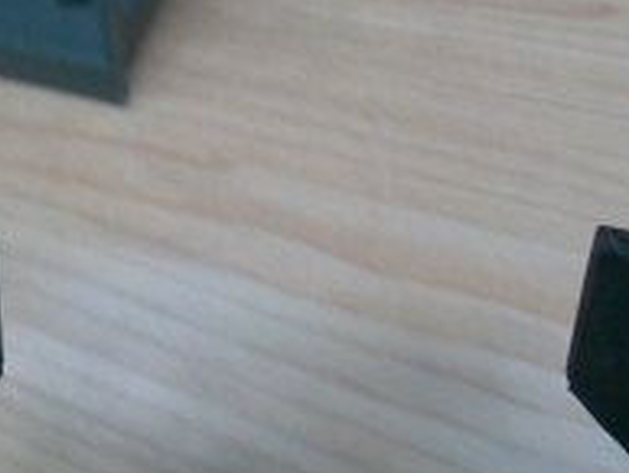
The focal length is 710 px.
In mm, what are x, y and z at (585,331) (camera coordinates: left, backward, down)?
(-33, -94, 12)

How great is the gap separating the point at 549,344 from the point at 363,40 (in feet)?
0.334

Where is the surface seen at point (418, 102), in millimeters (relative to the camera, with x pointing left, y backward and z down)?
(-27, -195, -36)

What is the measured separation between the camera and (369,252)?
0.165 m

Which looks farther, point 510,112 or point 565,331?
point 510,112

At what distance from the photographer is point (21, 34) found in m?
0.176

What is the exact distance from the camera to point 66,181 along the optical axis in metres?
0.169

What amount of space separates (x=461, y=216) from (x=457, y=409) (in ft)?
0.160

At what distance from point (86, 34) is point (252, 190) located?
0.060 meters

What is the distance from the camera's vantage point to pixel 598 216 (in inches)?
6.97

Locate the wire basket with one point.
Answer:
(14, 1)

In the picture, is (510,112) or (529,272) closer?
(529,272)

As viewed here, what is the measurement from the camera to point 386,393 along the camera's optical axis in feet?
0.474

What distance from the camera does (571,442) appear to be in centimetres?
14.3

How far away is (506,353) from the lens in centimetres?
15.3

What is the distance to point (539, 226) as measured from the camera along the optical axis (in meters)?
0.174

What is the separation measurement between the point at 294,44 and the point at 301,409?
0.365ft

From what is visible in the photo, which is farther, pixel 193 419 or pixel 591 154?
pixel 591 154
